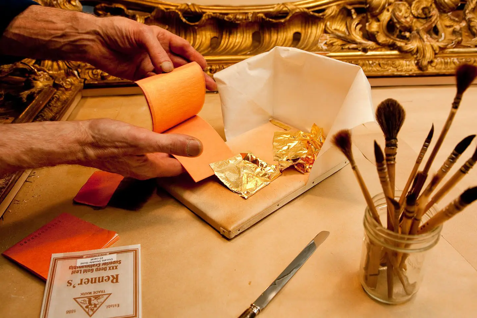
I need the width of the glass jar. No need to be exact. ~7 centimetres
I need to know which is larger in reality, the paintbrush @ (391, 253) or the glass jar. the paintbrush
